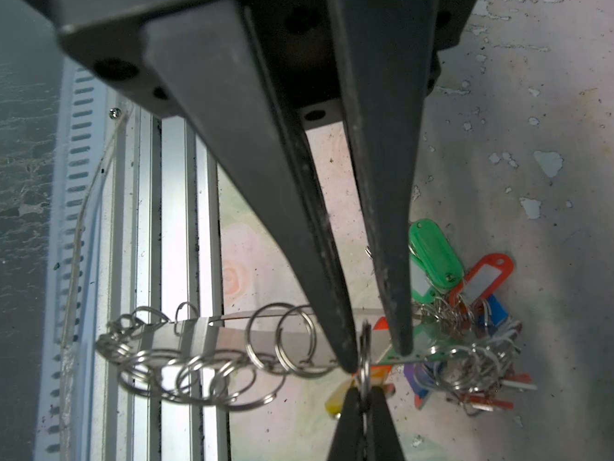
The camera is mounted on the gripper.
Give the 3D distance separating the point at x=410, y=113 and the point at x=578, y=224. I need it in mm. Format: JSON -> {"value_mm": 207}
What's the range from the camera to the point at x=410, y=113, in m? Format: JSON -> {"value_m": 0.058}
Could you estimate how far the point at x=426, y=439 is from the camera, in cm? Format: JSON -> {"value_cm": 18.5}
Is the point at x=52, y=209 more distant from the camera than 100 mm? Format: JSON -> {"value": true}
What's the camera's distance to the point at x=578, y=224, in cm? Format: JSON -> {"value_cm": 18.4}
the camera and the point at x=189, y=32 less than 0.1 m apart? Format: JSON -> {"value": true}
